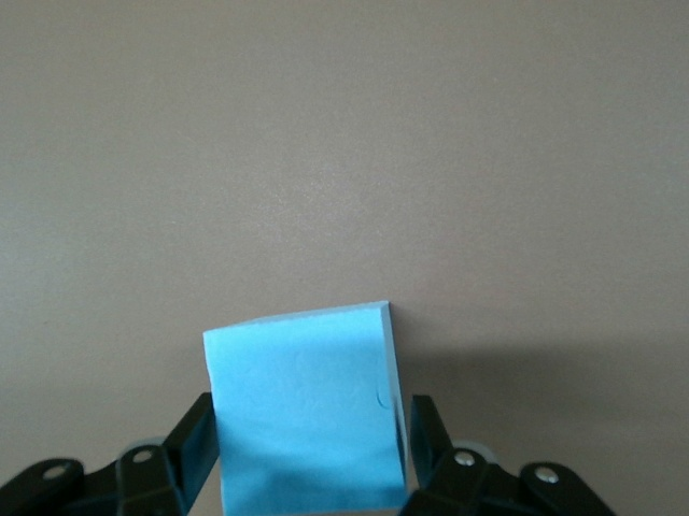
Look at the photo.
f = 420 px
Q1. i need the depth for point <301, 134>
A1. I'd estimate 7.8in.

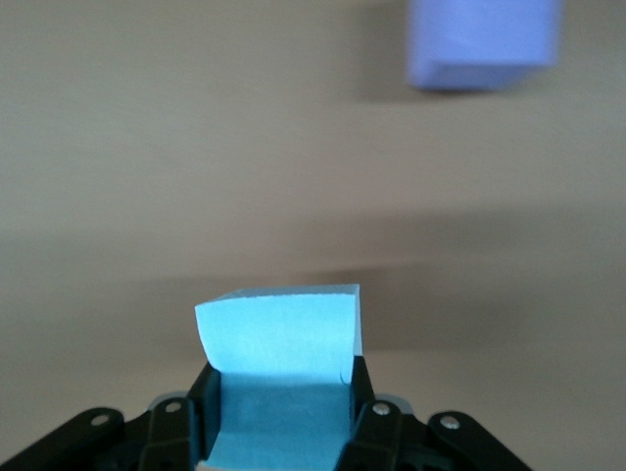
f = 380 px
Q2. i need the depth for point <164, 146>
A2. I'd estimate 10.5in.

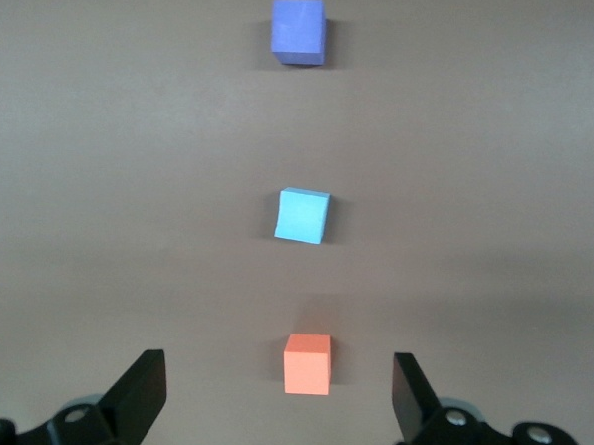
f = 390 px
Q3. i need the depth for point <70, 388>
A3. I'd estimate 26.1in.

